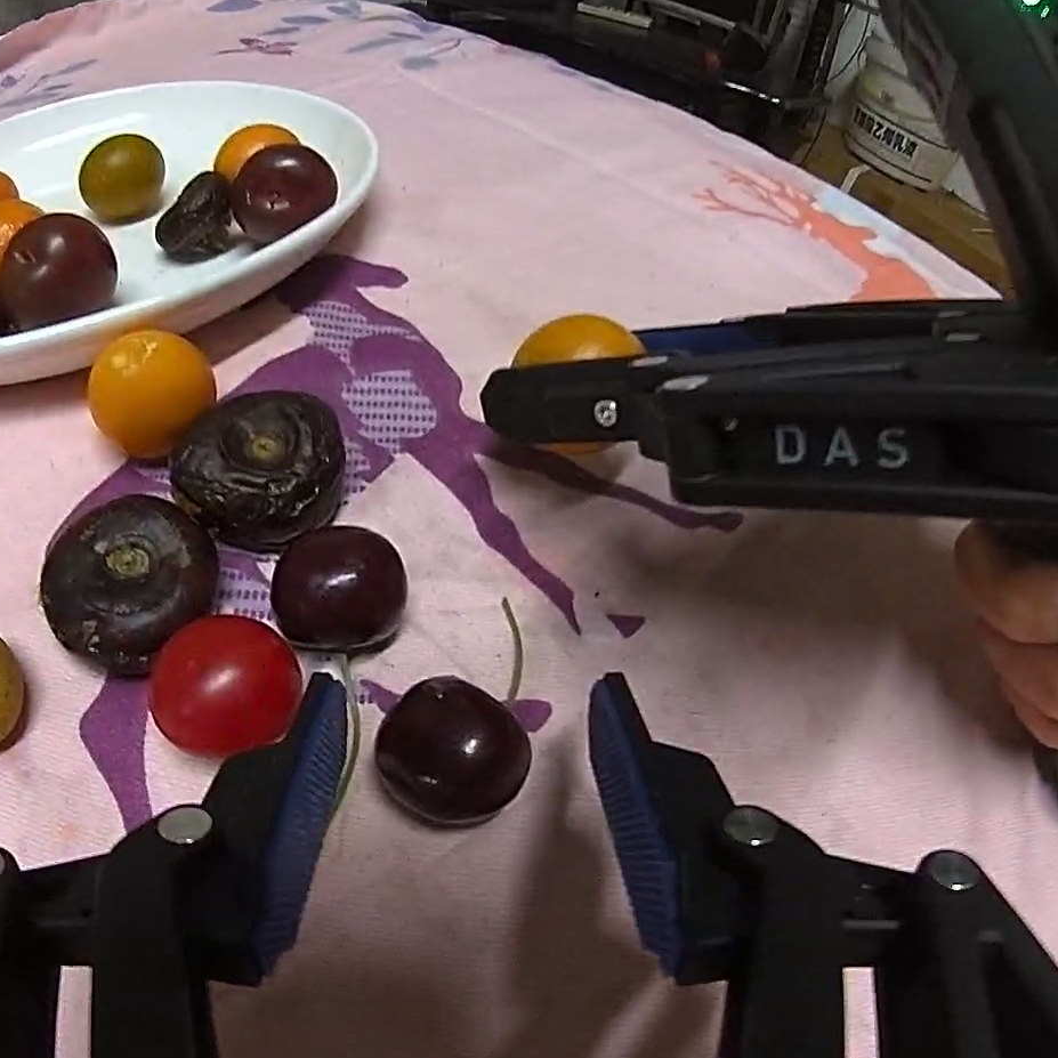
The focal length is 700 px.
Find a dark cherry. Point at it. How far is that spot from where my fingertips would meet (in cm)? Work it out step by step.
Where the fingertips would meet: at (463, 704), depth ≈ 13.1 cm
Dark cherry: at (453, 752), depth ≈ 12.3 cm
Forward = object depth - fingertip depth = 12.3 - 13.1 = -0.8 cm
Right of the fingertips ≈ -0.2 cm
Down from the fingertips ≈ 0.7 cm
Straight-line distance = √(forward² + right² + down²) = √((-0.8)² + (-0.2)² + 0.7²) = 1.1 cm
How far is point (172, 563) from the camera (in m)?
0.145
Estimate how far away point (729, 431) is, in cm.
10.1
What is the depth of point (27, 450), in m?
0.178
